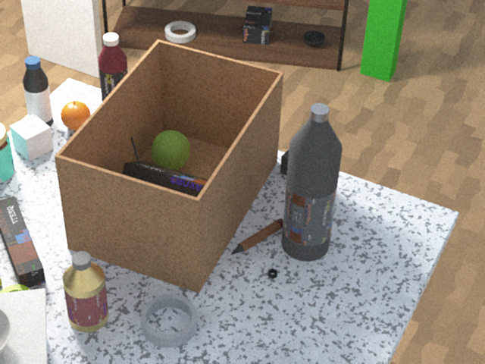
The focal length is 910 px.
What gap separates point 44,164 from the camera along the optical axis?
5.957ft

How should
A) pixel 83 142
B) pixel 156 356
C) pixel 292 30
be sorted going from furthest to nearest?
pixel 292 30 > pixel 83 142 > pixel 156 356

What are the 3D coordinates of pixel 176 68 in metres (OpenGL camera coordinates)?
(-0.128, 0.221, -1.783)

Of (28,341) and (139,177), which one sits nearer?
(28,341)

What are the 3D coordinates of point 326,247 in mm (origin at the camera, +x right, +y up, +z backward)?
(152, -118, -1647)

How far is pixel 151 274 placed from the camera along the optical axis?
5.240 feet

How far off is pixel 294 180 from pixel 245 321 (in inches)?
9.92

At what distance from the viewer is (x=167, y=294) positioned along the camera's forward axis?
154.4cm

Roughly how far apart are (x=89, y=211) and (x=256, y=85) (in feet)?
1.34

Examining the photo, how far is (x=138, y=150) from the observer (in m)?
1.81

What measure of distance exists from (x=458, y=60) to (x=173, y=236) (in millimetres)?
2129

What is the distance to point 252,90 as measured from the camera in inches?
68.64

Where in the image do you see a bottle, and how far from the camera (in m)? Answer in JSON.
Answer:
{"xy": [85, 293], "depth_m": 1.446}

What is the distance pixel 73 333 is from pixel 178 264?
20.7 centimetres

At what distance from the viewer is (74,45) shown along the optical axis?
10.381 feet

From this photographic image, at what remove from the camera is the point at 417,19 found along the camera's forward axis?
11.678 feet

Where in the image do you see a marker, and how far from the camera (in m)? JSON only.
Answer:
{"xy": [258, 236], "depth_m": 1.662}

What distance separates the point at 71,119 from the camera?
1.86m

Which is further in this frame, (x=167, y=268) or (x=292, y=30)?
(x=292, y=30)
